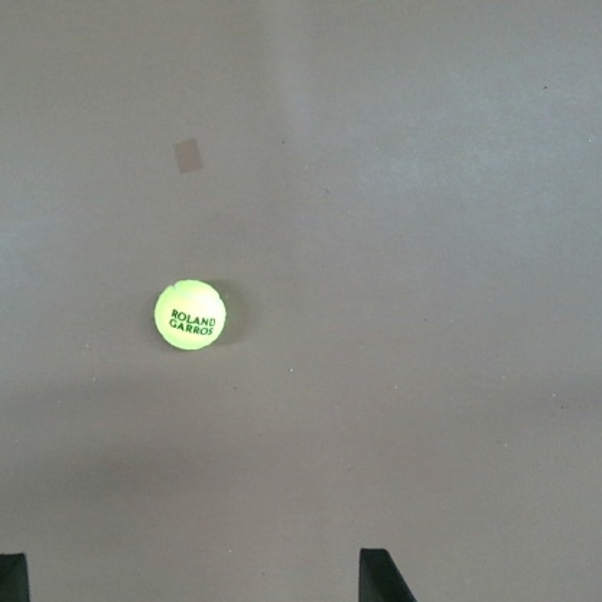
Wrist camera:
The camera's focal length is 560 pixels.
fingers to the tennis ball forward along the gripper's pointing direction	36.3 centimetres.
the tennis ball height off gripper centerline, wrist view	Up 7.1 centimetres.
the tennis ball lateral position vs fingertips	Left 2.9 centimetres.
